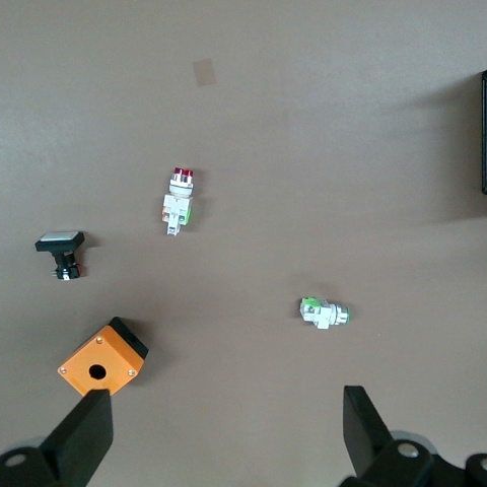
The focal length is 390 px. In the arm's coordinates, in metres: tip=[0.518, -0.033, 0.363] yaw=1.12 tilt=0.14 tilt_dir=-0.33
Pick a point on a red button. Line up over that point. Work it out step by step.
Red button: pixel (178, 199)
Going straight down, the gripper lands at: (241, 230)
Error right in the picture ≈ -0.076 m
Error up in the picture ≈ 0.047 m
Picture right, in the arm's axes = (cos(yaw), sin(yaw)) = (cos(1.12), sin(1.12)) = (0.436, 0.900)
Picture up, in the arm's axes = (-sin(yaw), cos(yaw)) = (-0.900, 0.436)
Move = error right × picture right + error up × picture up = -0.076 × (0.436, 0.900) + 0.047 × (-0.900, 0.436) = (-0.075, -0.048) m
New position = tip + move = (0.518, -0.033) + (-0.075, -0.048) = (0.443, -0.081) m
Distance to move = √((-0.075)² + (-0.048)²) = 0.089 m
Lined up before the move (within 0.02 m)? 0.089 ≥ 0.02, so no
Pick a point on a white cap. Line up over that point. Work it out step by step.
White cap: pixel (61, 251)
Going straight down, the gripper lands at: (241, 230)
Error right in the picture ≈ -0.225 m
Error up in the picture ≈ -0.012 m
Picture right, in the arm's axes = (cos(yaw), sin(yaw)) = (cos(1.12), sin(1.12)) = (0.436, 0.900)
Picture up, in the arm's axes = (-sin(yaw), cos(yaw)) = (-0.900, 0.436)
Move = error right × picture right + error up × picture up = -0.225 × (0.436, 0.900) + (-0.012) × (-0.900, 0.436) = (-0.087, -0.208) m
New position = tip + move = (0.518, -0.033) + (-0.087, -0.208) = (0.431, -0.241) m
Distance to move = √((-0.087)² + (-0.208)²) = 0.225 m
Lined up before the move (within 0.02 m)? 0.225 ≥ 0.02, so no
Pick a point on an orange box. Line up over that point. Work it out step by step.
Orange box: pixel (102, 356)
Going straight down, the gripper lands at: (241, 230)
Error right in the picture ≈ -0.176 m
Error up in the picture ≈ -0.141 m
Picture right, in the arm's axes = (cos(yaw), sin(yaw)) = (cos(1.12), sin(1.12)) = (0.436, 0.900)
Picture up, in the arm's axes = (-sin(yaw), cos(yaw)) = (-0.900, 0.436)
Move = error right × picture right + error up × picture up = -0.176 × (0.436, 0.900) + (-0.141) × (-0.900, 0.436) = (0.050, -0.220) m
New position = tip + move = (0.518, -0.033) + (0.050, -0.220) = (0.568, -0.253) m
Distance to move = √(0.050² + (-0.220)²) = 0.226 m
Lined up before the move (within 0.02 m)? 0.226 ≥ 0.02, so no
